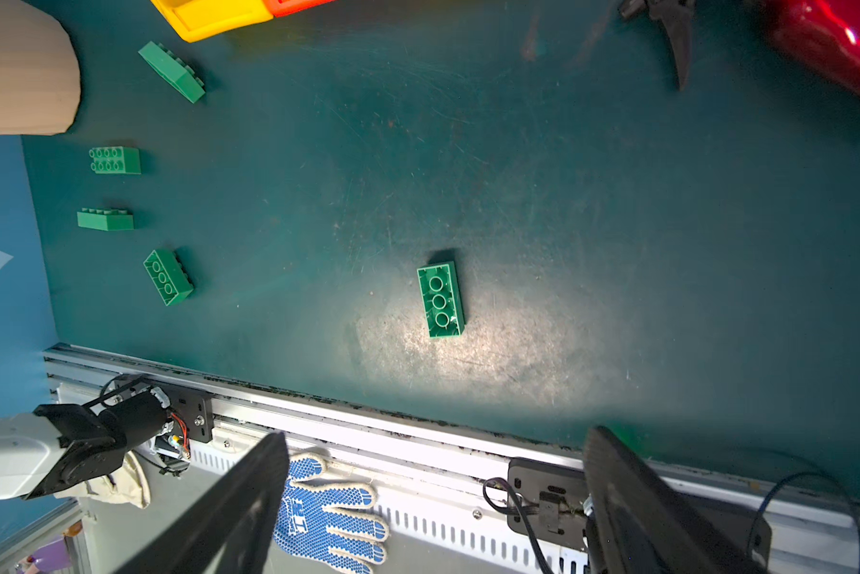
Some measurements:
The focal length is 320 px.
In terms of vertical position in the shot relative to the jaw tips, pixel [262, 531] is further down.
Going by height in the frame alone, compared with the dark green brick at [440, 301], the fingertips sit lower.
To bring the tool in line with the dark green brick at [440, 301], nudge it right.
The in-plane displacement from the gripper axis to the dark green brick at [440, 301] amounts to 0.019 m right and 0.077 m down.
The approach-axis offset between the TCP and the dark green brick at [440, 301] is 0.194 m.
